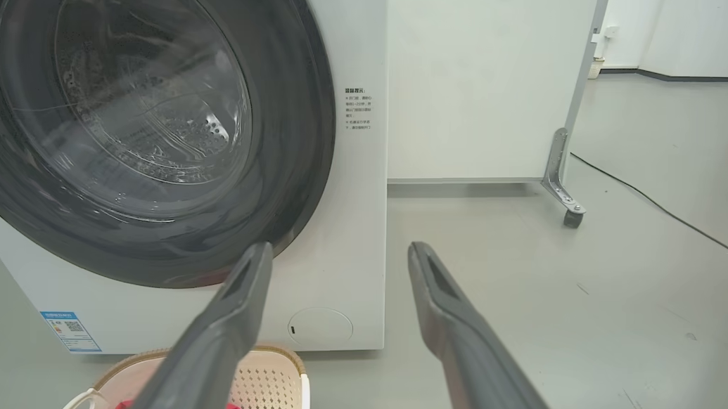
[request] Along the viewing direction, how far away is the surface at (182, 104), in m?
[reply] approx. 0.447 m
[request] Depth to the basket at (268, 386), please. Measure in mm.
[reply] approx. 492 mm
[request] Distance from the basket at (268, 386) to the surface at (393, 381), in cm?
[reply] approx. 21.4 cm
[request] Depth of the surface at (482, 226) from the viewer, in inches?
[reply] approx. 40.4 in
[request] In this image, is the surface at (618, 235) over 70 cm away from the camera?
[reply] yes
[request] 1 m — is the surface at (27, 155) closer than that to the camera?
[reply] yes
